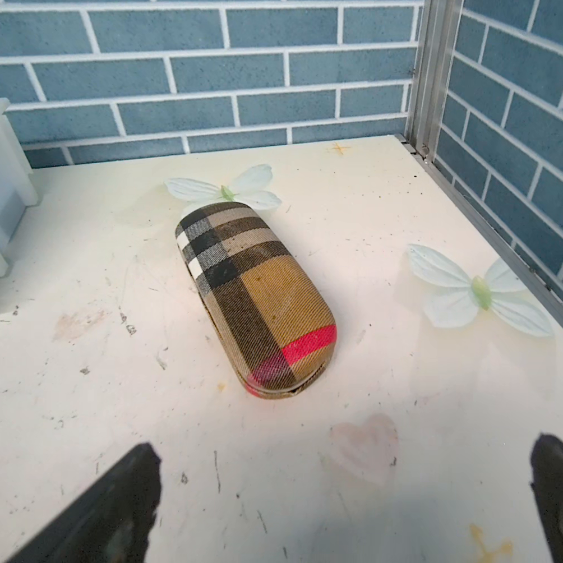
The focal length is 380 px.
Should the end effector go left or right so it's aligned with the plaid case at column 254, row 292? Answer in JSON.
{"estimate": "left"}
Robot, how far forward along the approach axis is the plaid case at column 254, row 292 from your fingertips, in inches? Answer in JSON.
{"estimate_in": 5.1}
